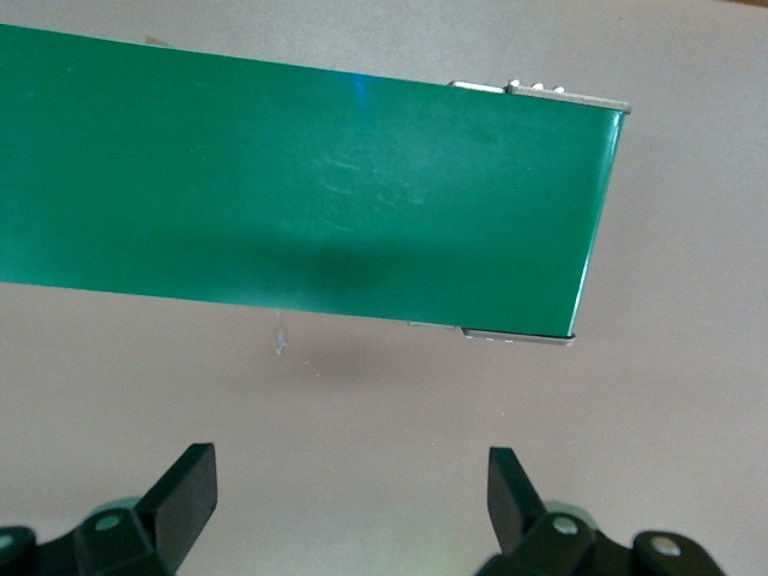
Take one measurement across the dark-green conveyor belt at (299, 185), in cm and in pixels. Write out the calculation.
Real span ≈ 14.6 cm
Edge pixels: (285, 308), (314, 69)
Apparent span = sqrt((314 - 285)^2 + (308 - 69)^2) = 241 px
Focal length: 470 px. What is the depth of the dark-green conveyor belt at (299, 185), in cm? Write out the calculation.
Depth = focal length * real span / apparent span = 470 * 14.6 / 241 = 28.5 cm
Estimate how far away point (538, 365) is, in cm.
40.4
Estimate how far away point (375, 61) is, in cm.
33.0
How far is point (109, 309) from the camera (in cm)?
37.2
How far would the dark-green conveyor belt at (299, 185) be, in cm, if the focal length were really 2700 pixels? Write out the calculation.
Depth = focal length * real span / apparent span = 2700 * 14.6 / 241 = 163.6 cm
